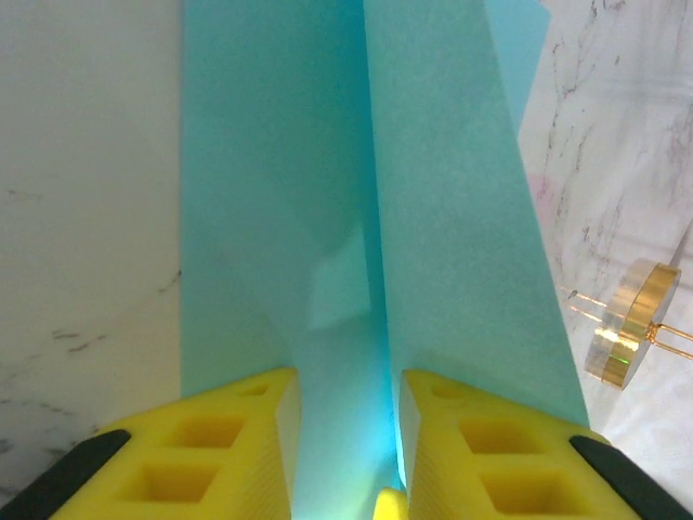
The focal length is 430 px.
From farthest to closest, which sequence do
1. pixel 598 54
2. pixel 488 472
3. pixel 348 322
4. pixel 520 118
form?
pixel 598 54
pixel 520 118
pixel 348 322
pixel 488 472

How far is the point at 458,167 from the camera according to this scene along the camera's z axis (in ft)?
0.231

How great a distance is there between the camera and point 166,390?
0.229 feet

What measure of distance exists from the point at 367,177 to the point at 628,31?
0.143m

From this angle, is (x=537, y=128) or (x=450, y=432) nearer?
(x=450, y=432)

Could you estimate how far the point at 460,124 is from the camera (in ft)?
0.224

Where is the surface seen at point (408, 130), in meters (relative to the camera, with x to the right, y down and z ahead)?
(0.011, -0.022, 0.074)

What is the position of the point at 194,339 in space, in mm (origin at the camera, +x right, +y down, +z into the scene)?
(-25, 14, 70)

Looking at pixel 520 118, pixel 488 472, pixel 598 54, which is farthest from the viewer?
pixel 598 54

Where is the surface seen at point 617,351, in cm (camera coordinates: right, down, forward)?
(29.2, 10.0, 44.9)

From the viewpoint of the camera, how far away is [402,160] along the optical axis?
76 mm

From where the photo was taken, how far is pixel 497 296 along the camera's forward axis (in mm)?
72

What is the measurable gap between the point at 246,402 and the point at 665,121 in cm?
29.4

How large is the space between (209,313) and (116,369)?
0.016m

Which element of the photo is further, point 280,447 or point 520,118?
point 520,118

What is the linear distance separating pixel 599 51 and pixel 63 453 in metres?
0.183

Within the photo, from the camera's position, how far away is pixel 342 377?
0.105 metres

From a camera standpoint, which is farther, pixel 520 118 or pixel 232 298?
pixel 520 118

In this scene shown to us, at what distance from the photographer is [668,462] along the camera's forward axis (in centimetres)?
55.3

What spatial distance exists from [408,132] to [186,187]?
3.8 cm

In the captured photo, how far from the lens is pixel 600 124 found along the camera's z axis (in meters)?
0.172

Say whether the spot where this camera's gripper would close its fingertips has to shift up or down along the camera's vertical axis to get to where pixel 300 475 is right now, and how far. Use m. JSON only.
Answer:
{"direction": "down", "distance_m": 0.025}

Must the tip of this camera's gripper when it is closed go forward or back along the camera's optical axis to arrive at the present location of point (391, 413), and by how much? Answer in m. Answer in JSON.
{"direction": "forward", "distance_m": 0.035}

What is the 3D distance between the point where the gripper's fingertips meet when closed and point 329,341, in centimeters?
1.2

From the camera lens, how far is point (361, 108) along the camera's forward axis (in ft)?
0.257

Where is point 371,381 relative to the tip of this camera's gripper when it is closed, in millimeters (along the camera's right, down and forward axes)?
(6, 4, 21)
